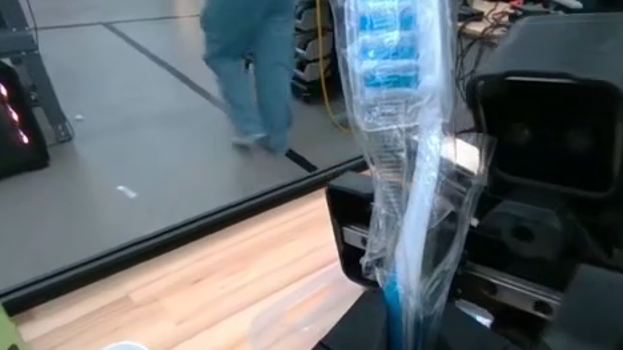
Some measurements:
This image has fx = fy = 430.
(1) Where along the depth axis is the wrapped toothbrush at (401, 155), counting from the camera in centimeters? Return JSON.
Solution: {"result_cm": 9.5}
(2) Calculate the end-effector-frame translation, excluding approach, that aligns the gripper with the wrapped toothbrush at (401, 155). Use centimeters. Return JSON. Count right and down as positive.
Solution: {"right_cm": -0.2, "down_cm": -4.0}
